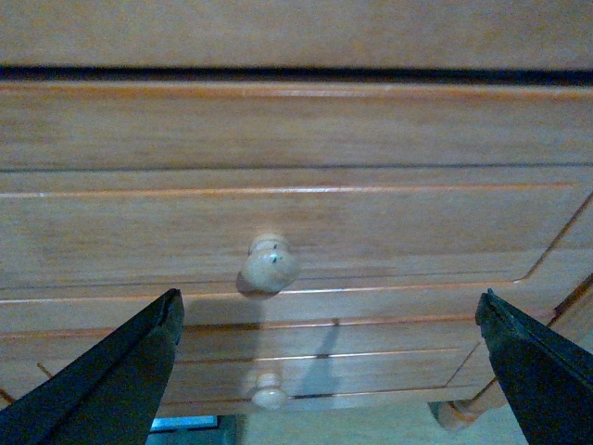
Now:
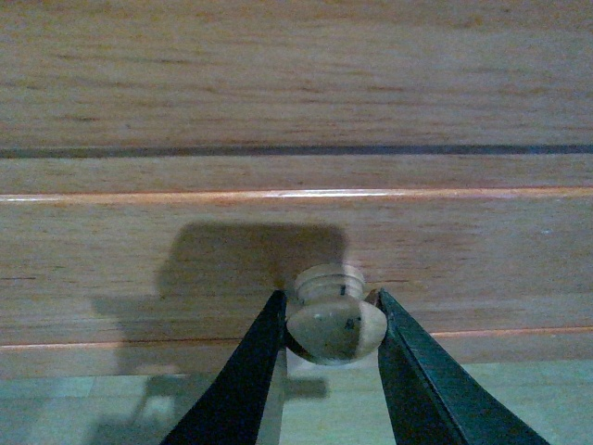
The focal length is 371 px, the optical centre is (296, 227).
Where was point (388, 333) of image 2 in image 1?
on the gripper
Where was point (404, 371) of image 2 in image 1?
on the gripper
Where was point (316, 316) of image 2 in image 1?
moved
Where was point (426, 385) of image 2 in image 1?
on the gripper
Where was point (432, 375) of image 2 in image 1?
on the gripper
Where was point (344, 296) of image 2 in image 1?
moved
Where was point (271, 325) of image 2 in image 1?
on the gripper
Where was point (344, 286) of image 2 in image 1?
moved
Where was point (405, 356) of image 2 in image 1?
on the gripper
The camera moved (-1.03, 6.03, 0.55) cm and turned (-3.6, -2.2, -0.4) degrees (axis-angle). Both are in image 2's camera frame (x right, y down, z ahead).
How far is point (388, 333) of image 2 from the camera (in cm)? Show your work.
Match in image 1: it moves with the camera, so can't triangulate
Estimated depth ≈ 8.3 cm
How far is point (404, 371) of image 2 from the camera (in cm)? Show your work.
Match in image 1: it moves with the camera, so can't triangulate
Estimated depth ≈ 7.6 cm
